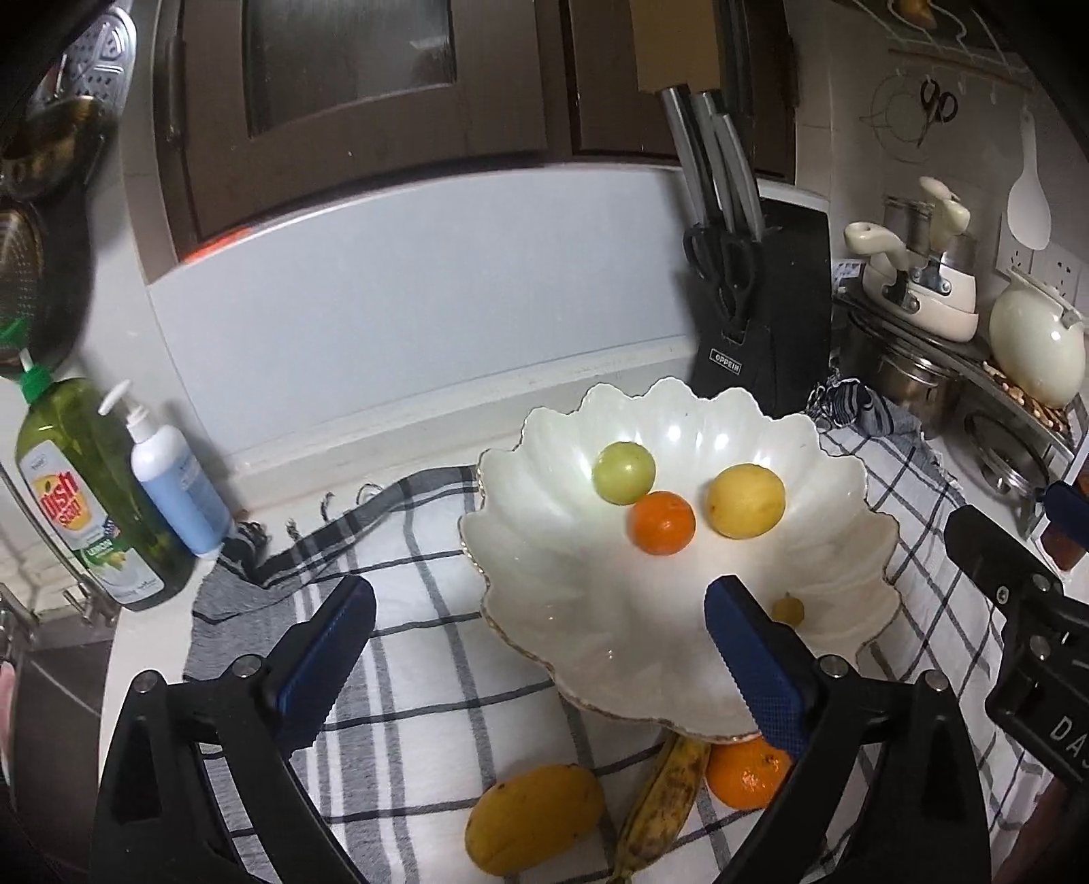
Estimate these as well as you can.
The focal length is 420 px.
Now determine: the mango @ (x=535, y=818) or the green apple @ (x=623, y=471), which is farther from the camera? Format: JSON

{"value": "green apple"}

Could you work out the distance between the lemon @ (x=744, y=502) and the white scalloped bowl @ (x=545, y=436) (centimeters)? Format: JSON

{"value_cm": 15.6}

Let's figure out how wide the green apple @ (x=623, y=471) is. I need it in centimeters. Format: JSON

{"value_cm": 4.8}

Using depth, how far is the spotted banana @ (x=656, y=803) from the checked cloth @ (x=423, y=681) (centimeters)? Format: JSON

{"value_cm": 15.6}

